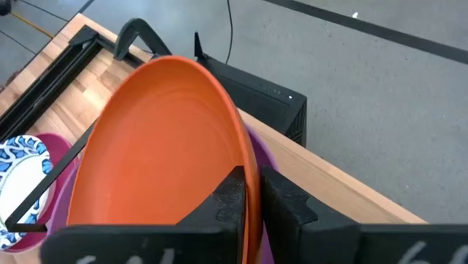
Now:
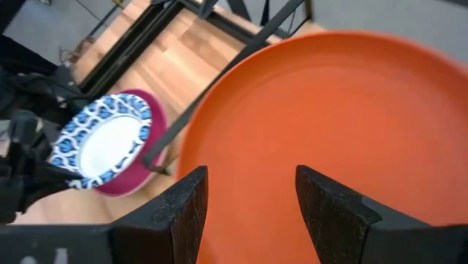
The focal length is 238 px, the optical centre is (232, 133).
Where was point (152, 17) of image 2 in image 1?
[71, 58]
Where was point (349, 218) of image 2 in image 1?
on the gripper
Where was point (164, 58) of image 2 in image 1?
[83, 98]
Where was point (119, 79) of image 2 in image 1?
[36, 122]
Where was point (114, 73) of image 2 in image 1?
[29, 116]
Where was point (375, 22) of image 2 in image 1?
[305, 47]
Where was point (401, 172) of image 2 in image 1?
hidden
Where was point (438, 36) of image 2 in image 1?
[355, 58]
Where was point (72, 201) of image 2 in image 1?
out of view
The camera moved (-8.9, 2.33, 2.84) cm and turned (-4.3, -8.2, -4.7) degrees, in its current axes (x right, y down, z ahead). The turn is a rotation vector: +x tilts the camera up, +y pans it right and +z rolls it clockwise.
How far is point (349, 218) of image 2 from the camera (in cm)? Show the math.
Match in image 1: it moves with the camera, so can't triangulate
Depth: about 6.6 cm
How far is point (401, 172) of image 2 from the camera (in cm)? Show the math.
Match in image 1: hidden, so can't triangulate
Depth: about 14.9 cm
